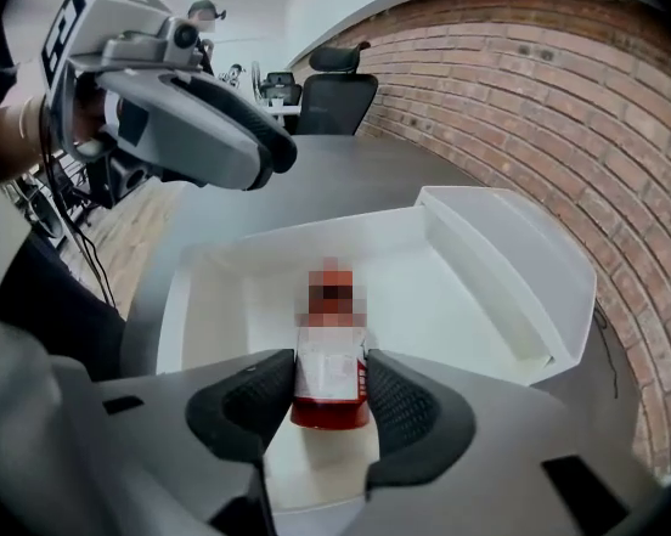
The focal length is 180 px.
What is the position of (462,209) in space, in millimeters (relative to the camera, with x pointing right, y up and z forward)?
(131, 59, 161)

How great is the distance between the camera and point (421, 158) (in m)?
0.546

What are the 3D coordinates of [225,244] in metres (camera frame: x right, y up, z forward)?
(-0.098, 0.020, 0.148)

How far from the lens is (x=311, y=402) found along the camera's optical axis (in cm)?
8.8

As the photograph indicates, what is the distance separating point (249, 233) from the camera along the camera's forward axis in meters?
0.229

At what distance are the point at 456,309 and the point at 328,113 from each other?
1.031 m

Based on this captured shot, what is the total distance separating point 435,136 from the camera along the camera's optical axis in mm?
590

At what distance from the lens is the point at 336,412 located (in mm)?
85

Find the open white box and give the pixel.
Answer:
[506,271]

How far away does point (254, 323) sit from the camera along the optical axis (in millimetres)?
148

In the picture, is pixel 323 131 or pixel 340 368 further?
pixel 323 131

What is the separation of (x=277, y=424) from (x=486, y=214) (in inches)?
10.24

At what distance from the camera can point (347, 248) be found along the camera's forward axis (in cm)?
18.6

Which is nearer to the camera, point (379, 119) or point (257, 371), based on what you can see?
point (257, 371)

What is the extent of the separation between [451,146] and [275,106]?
170.3 cm

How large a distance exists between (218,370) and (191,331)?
58 mm

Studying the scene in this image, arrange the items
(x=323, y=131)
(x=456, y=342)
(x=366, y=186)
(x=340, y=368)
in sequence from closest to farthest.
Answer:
(x=340, y=368), (x=456, y=342), (x=366, y=186), (x=323, y=131)

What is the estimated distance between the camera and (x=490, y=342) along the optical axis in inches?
5.23
